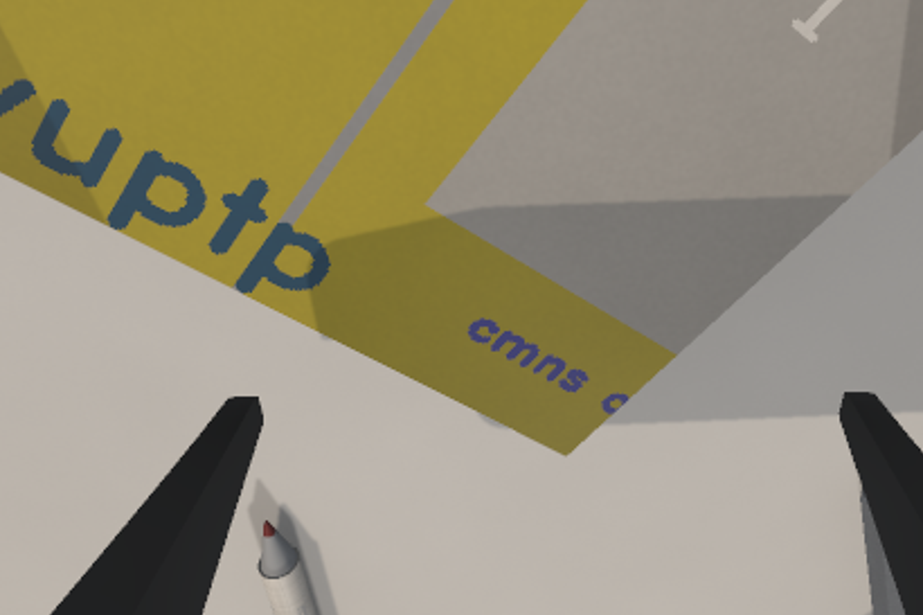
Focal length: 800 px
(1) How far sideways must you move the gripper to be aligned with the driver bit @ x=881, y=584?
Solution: Right by 2.6 inches
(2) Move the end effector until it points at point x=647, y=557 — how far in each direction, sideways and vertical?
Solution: Right by 0.8 inches, down by 2.5 inches
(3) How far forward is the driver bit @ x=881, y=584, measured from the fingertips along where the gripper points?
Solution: 0.6 inches
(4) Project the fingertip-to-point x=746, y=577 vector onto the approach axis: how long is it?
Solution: 0.8 inches
